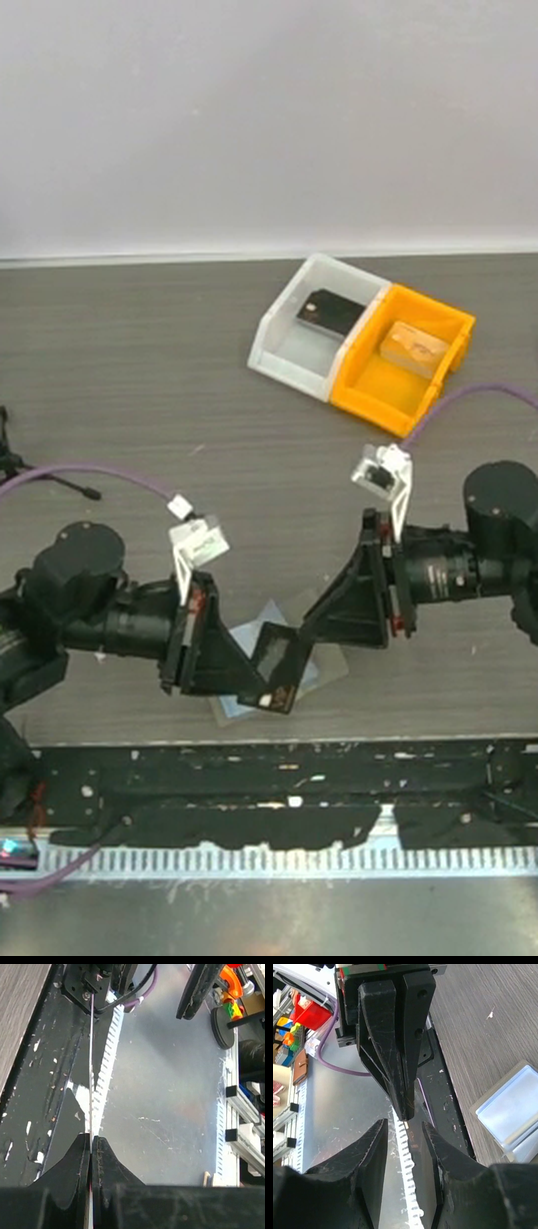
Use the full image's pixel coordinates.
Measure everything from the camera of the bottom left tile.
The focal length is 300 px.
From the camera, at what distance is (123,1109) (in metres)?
0.429

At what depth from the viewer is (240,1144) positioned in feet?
2.341

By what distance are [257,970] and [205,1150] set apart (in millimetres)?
906

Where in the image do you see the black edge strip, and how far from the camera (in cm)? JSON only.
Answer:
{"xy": [30, 1108], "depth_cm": 30.4}

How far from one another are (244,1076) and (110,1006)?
330.4cm

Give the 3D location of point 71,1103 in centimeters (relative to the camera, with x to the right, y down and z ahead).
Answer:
(-7.3, 0.8, 35.0)

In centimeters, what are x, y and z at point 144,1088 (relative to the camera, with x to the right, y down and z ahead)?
(1.6, -1.2, 47.9)

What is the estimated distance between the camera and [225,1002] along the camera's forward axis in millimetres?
860

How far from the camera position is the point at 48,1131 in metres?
0.316

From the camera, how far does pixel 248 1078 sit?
3502 millimetres

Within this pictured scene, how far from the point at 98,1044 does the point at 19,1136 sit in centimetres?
17.9

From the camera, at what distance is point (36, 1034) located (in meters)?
0.331

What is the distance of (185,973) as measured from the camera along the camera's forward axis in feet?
2.318

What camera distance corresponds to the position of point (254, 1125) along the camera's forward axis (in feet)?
2.776

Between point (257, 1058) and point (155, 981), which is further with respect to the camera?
point (257, 1058)

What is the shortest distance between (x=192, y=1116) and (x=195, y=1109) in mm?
25

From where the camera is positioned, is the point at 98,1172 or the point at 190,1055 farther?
the point at 190,1055

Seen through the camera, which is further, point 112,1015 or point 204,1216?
point 112,1015
